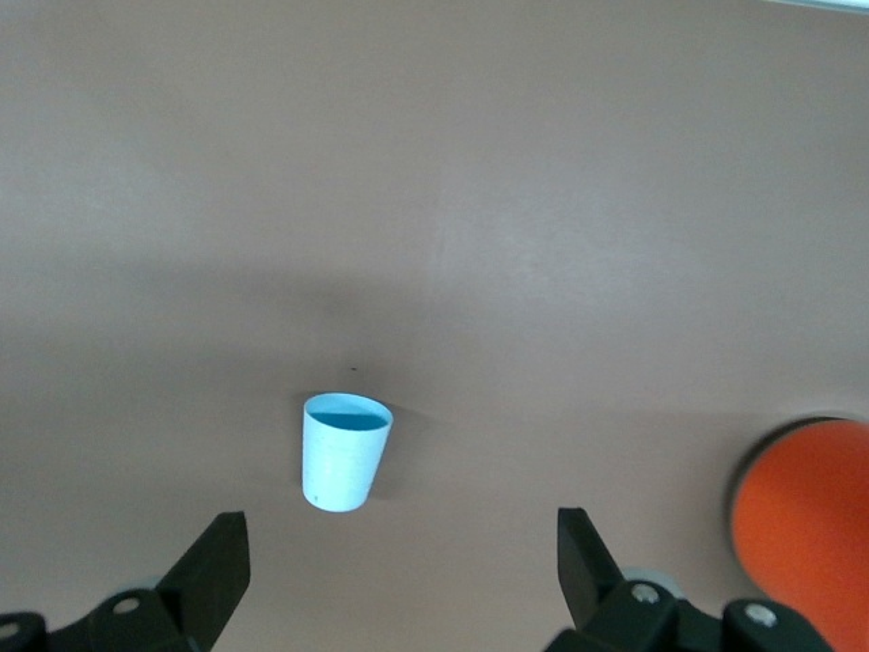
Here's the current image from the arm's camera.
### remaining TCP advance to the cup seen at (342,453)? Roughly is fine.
It's 25 centimetres.

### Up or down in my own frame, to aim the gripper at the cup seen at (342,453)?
In the gripper frame, the vertical direction toward the cup seen at (342,453) is down.

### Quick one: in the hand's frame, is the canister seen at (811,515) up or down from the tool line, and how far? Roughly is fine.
The gripper's vertical error to the canister seen at (811,515), expressed in its own frame, is 11 centimetres down.

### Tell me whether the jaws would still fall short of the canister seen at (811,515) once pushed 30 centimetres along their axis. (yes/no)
no

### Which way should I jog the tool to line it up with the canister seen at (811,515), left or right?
Going by the photo, right.

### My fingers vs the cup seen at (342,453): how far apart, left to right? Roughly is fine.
For the cup seen at (342,453): 6 centimetres to the left.

